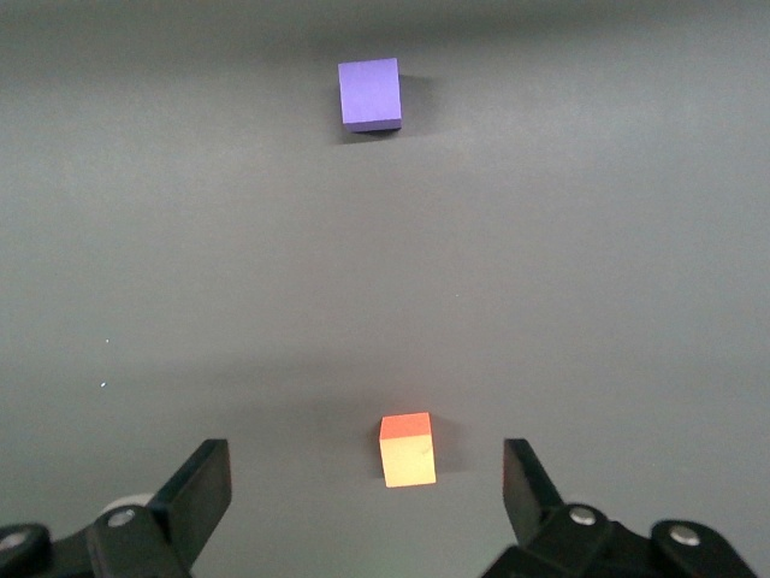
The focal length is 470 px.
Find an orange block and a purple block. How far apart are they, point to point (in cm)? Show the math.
Orange block: pixel (404, 434), depth: about 55.0 cm
Purple block: pixel (369, 95), depth: about 47.9 cm
Offset across the image: about 37.3 cm
Depth offset = 55.0 - 47.9 = 7.1 cm
Total distance = sqrt(offset across the image^2 + depth offset^2) = sqrt(37.3^2 + 7.1^2) = 38.0 cm
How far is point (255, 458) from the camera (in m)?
0.62
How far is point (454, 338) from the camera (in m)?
0.58
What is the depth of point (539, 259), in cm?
55.4
